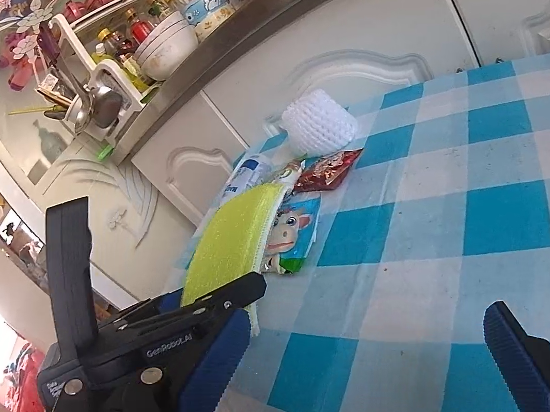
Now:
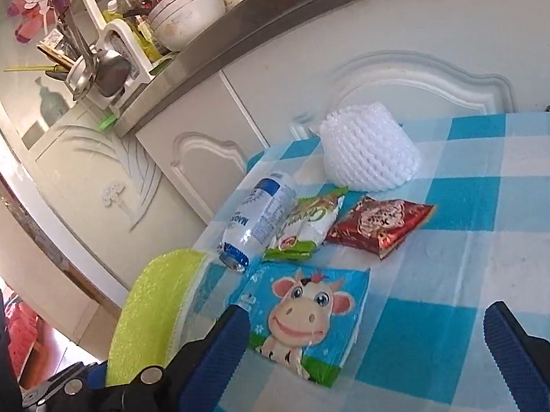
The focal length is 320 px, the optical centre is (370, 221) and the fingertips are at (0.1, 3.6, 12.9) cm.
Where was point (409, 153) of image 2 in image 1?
[347, 121]
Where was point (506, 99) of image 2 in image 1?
[423, 71]
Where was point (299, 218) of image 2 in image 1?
[273, 178]
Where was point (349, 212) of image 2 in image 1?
[308, 168]
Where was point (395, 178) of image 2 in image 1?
[340, 140]
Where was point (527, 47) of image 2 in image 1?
[430, 27]
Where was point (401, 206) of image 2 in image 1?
[341, 154]
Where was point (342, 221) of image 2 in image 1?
[303, 174]
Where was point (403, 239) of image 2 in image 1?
[345, 175]
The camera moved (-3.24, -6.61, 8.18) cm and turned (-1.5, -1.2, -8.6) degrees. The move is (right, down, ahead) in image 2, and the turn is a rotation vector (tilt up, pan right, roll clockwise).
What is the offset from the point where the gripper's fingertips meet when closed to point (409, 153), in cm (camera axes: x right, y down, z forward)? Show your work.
In image 1: (347, 121)
Lens distortion: too large to triangulate
Depth by eye ≈ 25.1 cm
Right of the camera ≈ 3.2 cm
Down from the camera ≈ -5.5 cm
Offset = (right, down, depth) - fingertips = (3.2, -5.5, 25.1) - (0.1, 3.6, 12.9) = (3.1, -9.1, 12.2) cm
Would the fingertips close on that exact spot? no
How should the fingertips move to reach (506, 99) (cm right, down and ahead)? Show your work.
In image 1: (423, 71)
Lens distortion: too large to triangulate
Depth by eye ≈ 28.3 cm
Right of the camera ≈ 13.7 cm
Down from the camera ≈ -12.3 cm
Offset = (right, down, depth) - fingertips = (13.7, -12.3, 28.3) - (0.1, 3.6, 12.9) = (13.6, -15.9, 15.4) cm
Would the fingertips close on that exact spot? no
